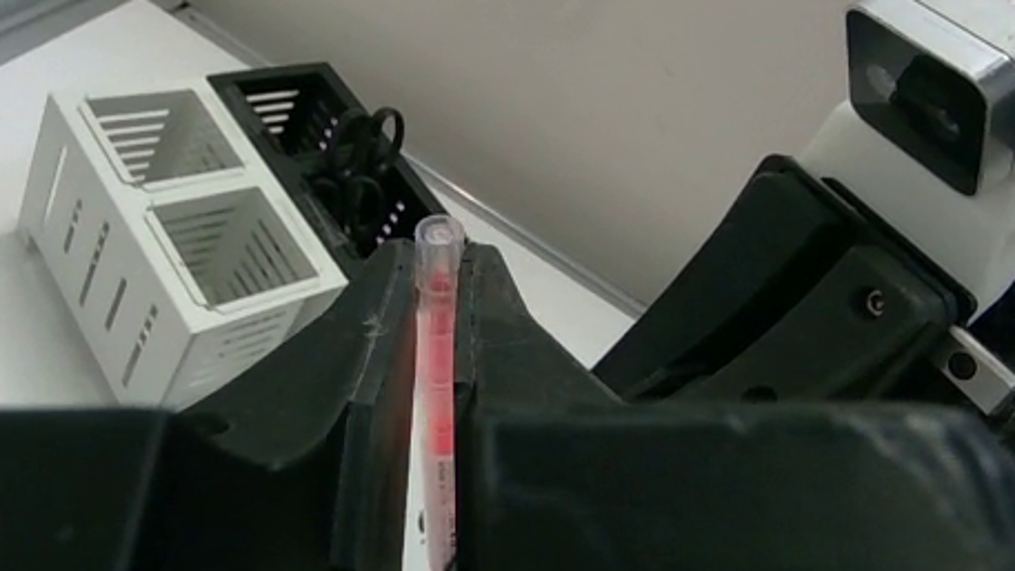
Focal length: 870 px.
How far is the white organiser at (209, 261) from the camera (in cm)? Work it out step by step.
Actual size ≈ 14.5 cm
Edges: (63, 291), (256, 157)
Apparent size = sqrt((256 - 63)^2 + (291 - 157)^2) = 235 px
Depth = focal length * actual size / apparent size = 870 * 14.5 / 235 = 53.7 cm
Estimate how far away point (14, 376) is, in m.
0.515
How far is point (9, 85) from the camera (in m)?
0.674
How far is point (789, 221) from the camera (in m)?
0.209
